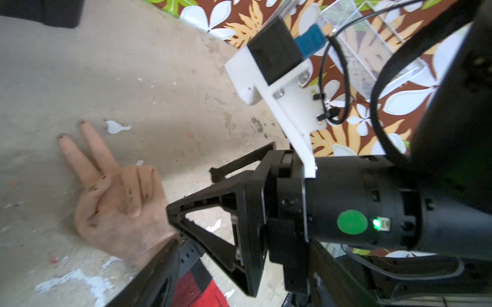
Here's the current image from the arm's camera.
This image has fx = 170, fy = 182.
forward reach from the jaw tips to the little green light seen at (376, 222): 0.006 meters
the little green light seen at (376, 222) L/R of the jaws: Right
